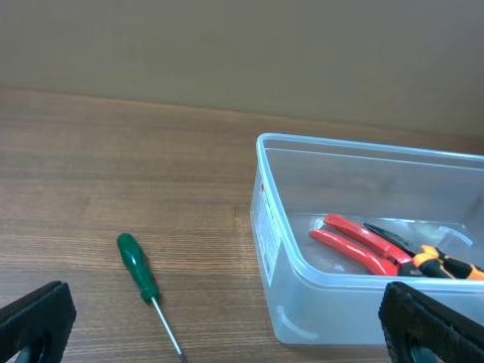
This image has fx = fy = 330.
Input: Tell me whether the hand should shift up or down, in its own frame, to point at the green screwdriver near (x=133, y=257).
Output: down
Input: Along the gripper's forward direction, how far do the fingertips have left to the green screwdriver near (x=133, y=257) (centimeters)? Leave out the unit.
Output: 16
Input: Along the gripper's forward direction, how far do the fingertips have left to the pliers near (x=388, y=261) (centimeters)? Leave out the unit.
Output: 18
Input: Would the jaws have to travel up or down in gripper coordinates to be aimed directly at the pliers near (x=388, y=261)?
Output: down
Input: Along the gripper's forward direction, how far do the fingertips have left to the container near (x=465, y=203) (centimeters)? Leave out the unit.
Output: 28
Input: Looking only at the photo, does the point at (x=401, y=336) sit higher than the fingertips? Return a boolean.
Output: false
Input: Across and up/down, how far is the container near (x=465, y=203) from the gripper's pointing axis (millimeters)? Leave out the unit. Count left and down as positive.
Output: -294, 130
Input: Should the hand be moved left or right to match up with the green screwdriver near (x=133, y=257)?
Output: left
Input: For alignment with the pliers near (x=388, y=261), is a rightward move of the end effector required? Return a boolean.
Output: true
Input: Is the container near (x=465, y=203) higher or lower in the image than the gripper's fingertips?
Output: higher
